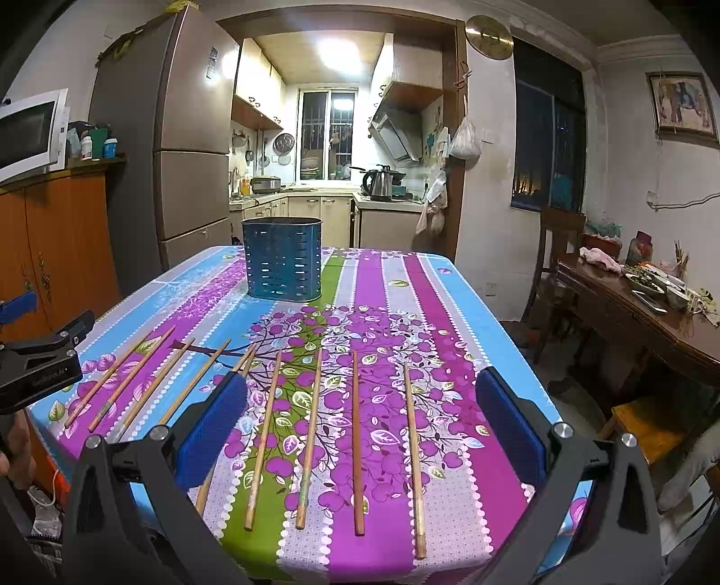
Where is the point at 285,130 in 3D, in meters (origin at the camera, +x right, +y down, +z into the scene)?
(-0.999, -2.197, 3.057)

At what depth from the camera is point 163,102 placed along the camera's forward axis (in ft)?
2.024

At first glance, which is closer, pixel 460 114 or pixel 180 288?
pixel 180 288

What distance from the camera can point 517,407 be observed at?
79mm

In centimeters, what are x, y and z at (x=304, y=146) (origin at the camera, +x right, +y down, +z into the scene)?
(-77.4, -204.5, 329.4)

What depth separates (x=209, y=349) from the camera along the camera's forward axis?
0.343 metres

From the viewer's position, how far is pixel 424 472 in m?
0.203

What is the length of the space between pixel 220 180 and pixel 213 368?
122.7 cm

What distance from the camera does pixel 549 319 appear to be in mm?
1447

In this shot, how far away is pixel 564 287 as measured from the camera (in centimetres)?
161.7

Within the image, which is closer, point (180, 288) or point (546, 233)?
point (180, 288)

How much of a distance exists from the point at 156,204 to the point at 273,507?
1071 millimetres

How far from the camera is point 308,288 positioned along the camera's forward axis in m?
0.489

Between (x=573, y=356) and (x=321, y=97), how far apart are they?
13.184 feet

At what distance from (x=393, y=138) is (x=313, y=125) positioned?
4.846 ft

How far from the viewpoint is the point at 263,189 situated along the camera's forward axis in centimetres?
284.9

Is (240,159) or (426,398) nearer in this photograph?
(426,398)
